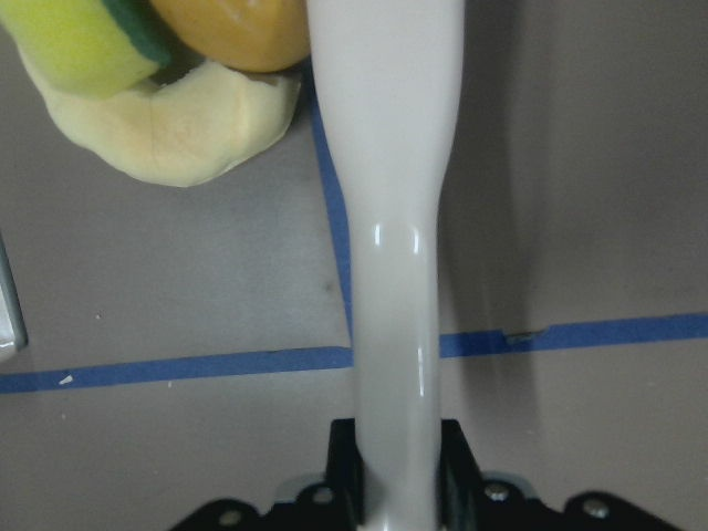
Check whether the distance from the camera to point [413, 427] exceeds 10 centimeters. yes
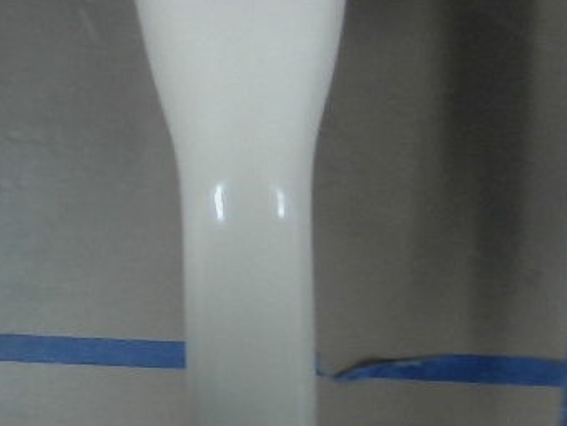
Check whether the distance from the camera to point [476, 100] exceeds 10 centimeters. yes
